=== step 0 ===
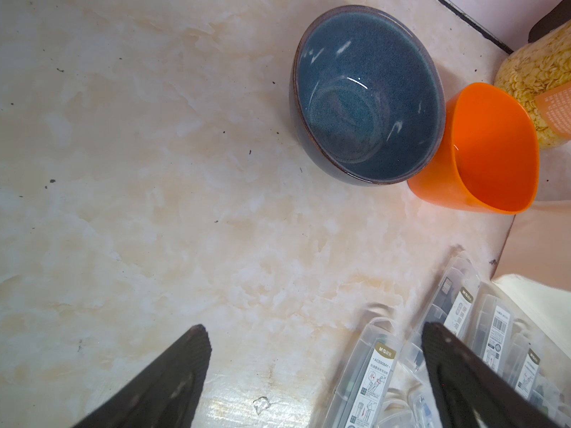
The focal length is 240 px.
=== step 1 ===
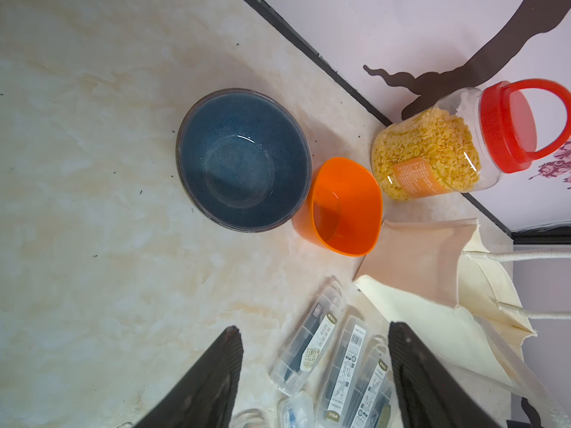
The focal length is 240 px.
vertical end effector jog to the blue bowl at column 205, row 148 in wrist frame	Up 0.022 meters
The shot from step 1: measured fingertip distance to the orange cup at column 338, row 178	0.258 meters
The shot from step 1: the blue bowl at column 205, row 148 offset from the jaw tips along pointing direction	0.202 meters
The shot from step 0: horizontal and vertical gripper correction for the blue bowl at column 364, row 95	Right 0.054 meters / up 0.071 meters
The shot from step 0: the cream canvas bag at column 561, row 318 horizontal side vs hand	Right
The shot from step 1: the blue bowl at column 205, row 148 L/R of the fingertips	Left
